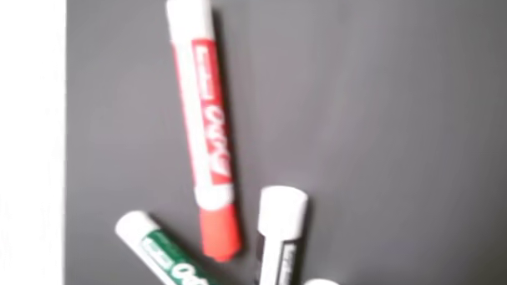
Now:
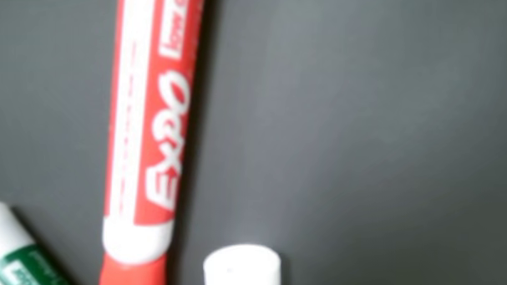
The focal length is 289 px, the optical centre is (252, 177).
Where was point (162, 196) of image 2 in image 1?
[223, 169]
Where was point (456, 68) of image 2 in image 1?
[369, 36]
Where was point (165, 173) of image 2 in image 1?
[221, 156]
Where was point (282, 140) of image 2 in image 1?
[282, 117]
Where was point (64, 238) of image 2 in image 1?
[176, 221]
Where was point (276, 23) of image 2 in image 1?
[259, 50]
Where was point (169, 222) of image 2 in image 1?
[231, 184]
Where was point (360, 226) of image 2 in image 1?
[346, 155]
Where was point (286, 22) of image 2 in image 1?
[264, 47]
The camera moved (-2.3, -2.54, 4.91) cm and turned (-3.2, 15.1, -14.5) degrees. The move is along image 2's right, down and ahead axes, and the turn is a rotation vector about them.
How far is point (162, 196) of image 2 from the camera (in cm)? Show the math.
Same point in image 1: (223, 169)
Lens distortion: small
Without the rotation = (223, 169) rotated by (3.2, -15.1, 14.5) degrees = (148, 134)
Disparity in y = 134 - 196 = -62 px
Pixels from centre = 134 - 177 = -43 px
Depth = (focal length * move down - pixels from centre * move ahead) / disparity = (289 * (-2.54) - (-43) * 4.91) / (-62) = (-734.06 - (-211.13)) / (-62) = -522.93 / (-62) = 8.4 cm
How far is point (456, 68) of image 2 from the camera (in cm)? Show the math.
Same point in image 1: (369, 36)
Lens distortion: small
Without the rotation = (369, 36) rotated by (3.2, -15.1, 14.5) degrees = (321, 51)
Disparity in x = 321 - 456 = -135 px
Pixels from centre = 321 - 252 = 69 px
Depth = (focal length * move right - pixels from centre * move ahead) / disparity = (289 * (-2.3) - 69 * 4.91) / (-135) = (-664.7 - 338.79) / (-135) = -1003.49 / (-135) = 7.4 cm
